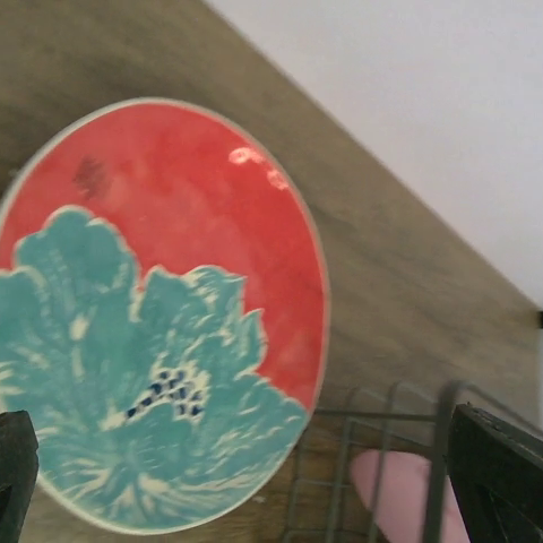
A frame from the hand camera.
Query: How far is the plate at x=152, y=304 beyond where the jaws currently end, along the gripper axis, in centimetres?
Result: Roughly 13.0 centimetres ahead of the tips.
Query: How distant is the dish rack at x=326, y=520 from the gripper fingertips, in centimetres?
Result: It's 28.9 centimetres.
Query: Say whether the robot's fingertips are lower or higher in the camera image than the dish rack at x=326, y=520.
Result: In the camera image, the robot's fingertips appear higher than the dish rack at x=326, y=520.
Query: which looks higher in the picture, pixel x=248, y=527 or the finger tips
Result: The finger tips are higher in the picture.
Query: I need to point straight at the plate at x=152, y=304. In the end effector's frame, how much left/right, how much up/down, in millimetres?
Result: Move 46 millimetres to the left and 39 millimetres down.
